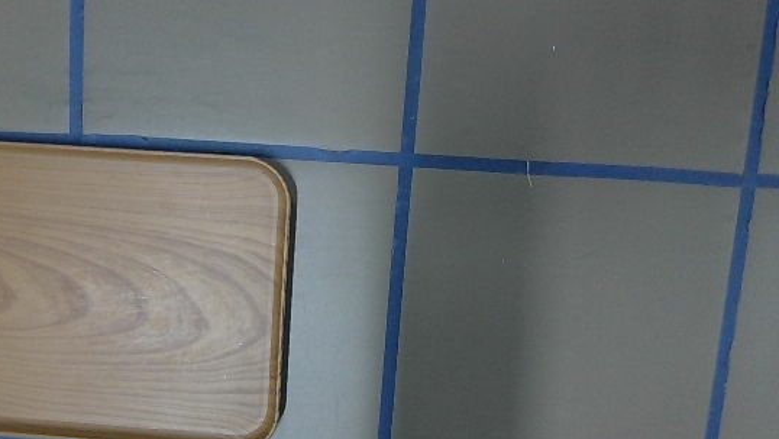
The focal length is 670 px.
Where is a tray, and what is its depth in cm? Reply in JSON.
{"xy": [78, 293], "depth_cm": 50.7}
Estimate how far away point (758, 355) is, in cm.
48.9
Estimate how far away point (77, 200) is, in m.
0.499
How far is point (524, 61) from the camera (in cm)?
47.3
